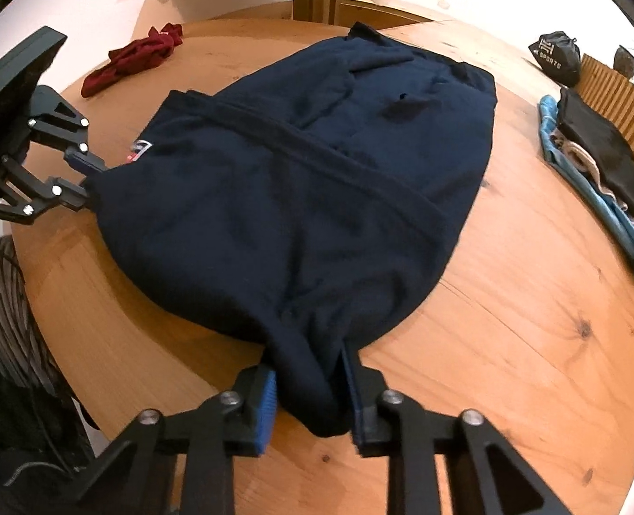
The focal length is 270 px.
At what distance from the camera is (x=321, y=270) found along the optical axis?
0.460 feet

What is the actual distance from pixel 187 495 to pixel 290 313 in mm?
94

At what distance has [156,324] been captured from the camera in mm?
155

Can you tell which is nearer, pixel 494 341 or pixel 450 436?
pixel 450 436

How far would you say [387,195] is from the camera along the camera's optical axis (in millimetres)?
159

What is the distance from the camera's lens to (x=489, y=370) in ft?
0.476

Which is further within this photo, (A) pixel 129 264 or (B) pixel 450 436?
(A) pixel 129 264

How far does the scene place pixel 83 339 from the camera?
0.146m

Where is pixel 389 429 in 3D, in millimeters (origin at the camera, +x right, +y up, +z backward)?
(21, -49, -65)

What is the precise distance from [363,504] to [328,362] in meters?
0.103

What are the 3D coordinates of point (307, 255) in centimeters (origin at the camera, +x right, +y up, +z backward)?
(-0.5, 0.1, -14.4)

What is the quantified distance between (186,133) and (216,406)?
199 mm

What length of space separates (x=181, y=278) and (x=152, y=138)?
145 millimetres

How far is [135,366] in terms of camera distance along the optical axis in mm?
141

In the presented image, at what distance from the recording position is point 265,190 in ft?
0.537

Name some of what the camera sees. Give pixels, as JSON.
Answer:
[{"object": "red cloth", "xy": [133, 65]}, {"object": "table", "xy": [530, 335]}]

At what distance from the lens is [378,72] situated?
259 mm

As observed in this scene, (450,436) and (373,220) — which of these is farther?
(373,220)
